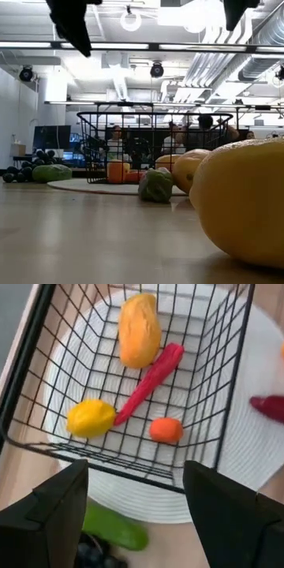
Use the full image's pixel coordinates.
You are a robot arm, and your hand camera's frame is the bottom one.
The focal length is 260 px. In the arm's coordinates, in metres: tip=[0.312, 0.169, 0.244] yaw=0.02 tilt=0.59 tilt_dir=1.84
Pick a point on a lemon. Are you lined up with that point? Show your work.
Lemon: at (91, 417)
Where the gripper would land: (152, 480)
Error right in the picture ≈ -0.080 m
Error up in the picture ≈ 0.084 m
Picture right, in the arm's axes = (cos(yaw), sin(yaw)) = (cos(0.02), sin(0.02)) = (1.000, 0.020)
Picture up, in the arm's axes = (-sin(yaw), cos(yaw)) = (-0.020, 1.000)
Move = error right × picture right + error up × picture up = -0.080 × (1.000, 0.020) + 0.084 × (-0.020, 1.000) = (-0.082, 0.082) m
Goal = tip + move = (0.312, 0.169) + (-0.082, 0.082) = (0.230, 0.251) m
Length of the move = √((-0.082)² + 0.082²) = 0.116 m
Lined up (within 0.02 m)? 0.116 ≥ 0.02, so no
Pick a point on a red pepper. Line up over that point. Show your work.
Red pepper: at (149, 380)
Where the gripper would land: (152, 480)
Error right in the picture ≈ -0.002 m
Error up in the picture ≈ 0.134 m
Picture right, in the arm's axes = (cos(yaw), sin(yaw)) = (cos(0.02), sin(0.02)) = (1.000, 0.020)
Picture up, in the arm's axes = (-sin(yaw), cos(yaw)) = (-0.020, 1.000)
Move = error right × picture right + error up × picture up = -0.002 × (1.000, 0.020) + 0.134 × (-0.020, 1.000) = (-0.005, 0.134) m
Goal = tip + move = (0.312, 0.169) + (-0.005, 0.134) = (0.307, 0.303) m
Length of the move = √((-0.005)² + 0.134²) = 0.134 m
Lined up before the move (within 0.02 m)? 0.134 ≥ 0.02, so no
